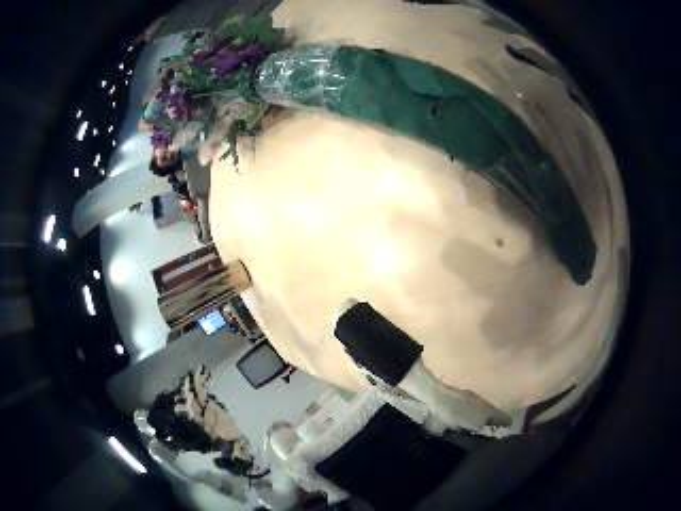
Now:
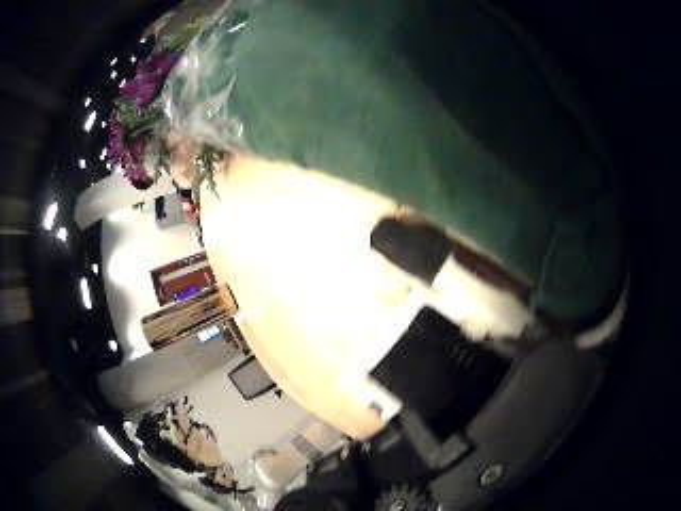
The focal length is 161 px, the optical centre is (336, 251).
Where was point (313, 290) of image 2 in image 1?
[334, 219]
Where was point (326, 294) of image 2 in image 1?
[344, 218]
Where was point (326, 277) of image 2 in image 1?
[344, 204]
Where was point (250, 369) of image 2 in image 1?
[257, 357]
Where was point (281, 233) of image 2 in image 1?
[309, 183]
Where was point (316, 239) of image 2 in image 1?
[337, 179]
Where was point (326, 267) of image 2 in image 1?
[344, 196]
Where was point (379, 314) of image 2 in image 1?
[381, 218]
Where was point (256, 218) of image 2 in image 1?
[284, 179]
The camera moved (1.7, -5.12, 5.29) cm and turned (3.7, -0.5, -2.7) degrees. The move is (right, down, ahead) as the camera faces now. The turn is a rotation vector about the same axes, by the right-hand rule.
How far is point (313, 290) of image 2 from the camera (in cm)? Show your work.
Match in image 1: (334, 219)
Lens distortion: small
With the camera's turn undone = (334, 219) rotated by (-3.7, 0.5, 2.7) degrees = (337, 230)
Disparity in y = 230 − 290 = -60 px
Pixels from centre = 230 − 251 = -21 px
Depth = (focal length × move down − pixels from centre × move ahead) / disparity = (161 × (-5.12) − (-21) × 5.29) / (-60) = (-824.32 − (-111.09)) / (-60) = -713.23 / (-60) = 11.9 cm
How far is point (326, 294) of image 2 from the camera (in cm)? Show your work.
Match in image 1: (344, 218)
Lens distortion: small
With the camera's turn undone = (344, 218) rotated by (-3.7, 0.5, 2.7) degrees = (347, 229)
Disparity in y = 229 − 294 = -65 px
Pixels from centre = 229 − 251 = -22 px
Depth = (focal length × move down − pixels from centre × move ahead) / disparity = (161 × (-5.12) − (-22) × 5.29) / (-65) = (-824.32 − (-116.38)) / (-65) = -707.94 / (-65) = 10.9 cm
